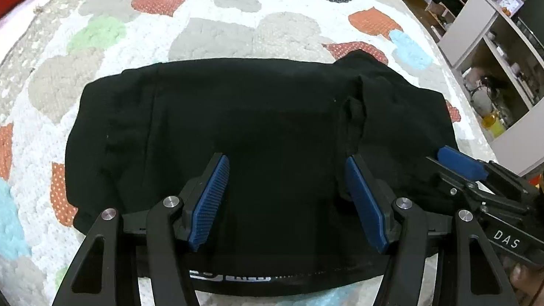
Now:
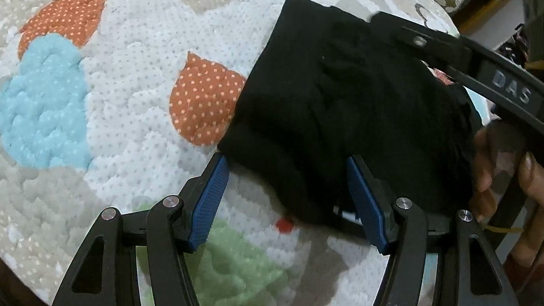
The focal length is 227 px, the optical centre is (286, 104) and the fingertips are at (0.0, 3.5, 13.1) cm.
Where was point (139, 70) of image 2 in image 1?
[34, 186]
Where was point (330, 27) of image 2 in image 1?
[112, 101]
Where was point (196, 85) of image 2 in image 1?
[59, 185]
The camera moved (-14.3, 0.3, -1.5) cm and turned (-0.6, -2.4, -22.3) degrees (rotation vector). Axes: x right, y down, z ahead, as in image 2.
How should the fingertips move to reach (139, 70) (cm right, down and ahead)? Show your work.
In image 1: (34, 186)
Lens distortion: too large to triangulate
Depth by eye ≈ 11.8 cm
Right of the camera ≈ -9.0 cm
Down from the camera ≈ -2.1 cm
Offset = (right, down, depth) - fingertips = (-9.0, -2.1, 11.8) - (0.0, 3.5, 13.1) = (-9.0, -5.6, -1.3) cm
If I closed now, would that point be between the fingertips? no
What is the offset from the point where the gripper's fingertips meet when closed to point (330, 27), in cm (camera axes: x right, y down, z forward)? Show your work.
In image 1: (112, 101)
Lens distortion: too large to triangulate
Depth by eye ≈ 15.1 cm
Right of the camera ≈ 3.1 cm
Down from the camera ≈ -5.4 cm
Offset = (right, down, depth) - fingertips = (3.1, -5.4, 15.1) - (0.0, 3.5, 13.1) = (3.1, -8.9, 2.0) cm
If I closed now, would that point be between the fingertips? no
